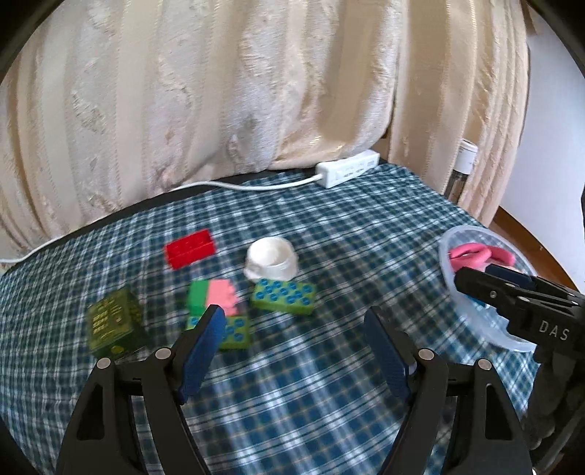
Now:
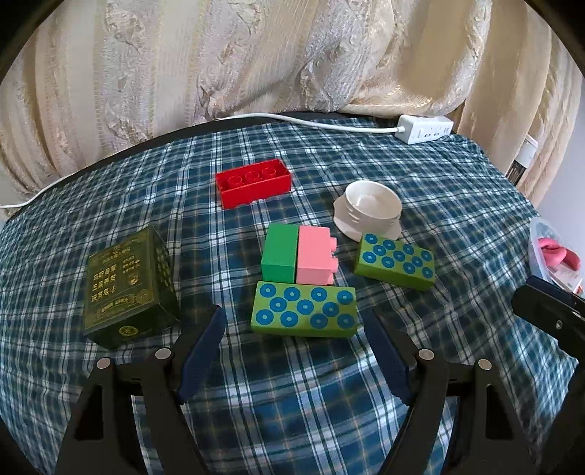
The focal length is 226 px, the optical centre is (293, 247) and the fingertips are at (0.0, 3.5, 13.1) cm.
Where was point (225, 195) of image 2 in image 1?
[171, 261]
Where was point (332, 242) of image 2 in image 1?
[231, 288]
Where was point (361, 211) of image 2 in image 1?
[259, 262]
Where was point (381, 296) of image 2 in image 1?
[273, 320]
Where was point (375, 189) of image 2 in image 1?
[272, 243]
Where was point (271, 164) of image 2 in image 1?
[201, 235]
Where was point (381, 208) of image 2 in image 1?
[274, 258]
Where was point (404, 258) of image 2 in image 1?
[288, 293]
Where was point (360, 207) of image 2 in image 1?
[259, 260]
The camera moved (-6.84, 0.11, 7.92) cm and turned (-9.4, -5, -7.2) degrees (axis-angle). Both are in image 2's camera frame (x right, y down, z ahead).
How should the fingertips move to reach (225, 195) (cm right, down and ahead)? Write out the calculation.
In image 1: (171, 261)
Lens distortion: too large to triangulate
Depth by eye ≈ 17.7 cm
Right of the camera ≈ -5.7 cm
Down from the camera ≈ -4.3 cm
From the fingertips = (right, down, depth) - fingertips = (-5.7, -4.3, 17.7) - (0.0, 3.5, 13.1) = (-5.7, -7.8, 4.6) cm
Between the fingers? no
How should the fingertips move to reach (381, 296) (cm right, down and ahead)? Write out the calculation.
In image 1: (273, 320)
Lens distortion: too large to triangulate
Depth by eye ≈ 14.5 cm
Right of the camera ≈ 6.1 cm
Down from the camera ≈ 3.3 cm
From the fingertips = (right, down, depth) - fingertips = (6.1, 3.3, 14.5) - (0.0, 3.5, 13.1) = (6.1, -0.2, 1.4) cm
Between the fingers? no
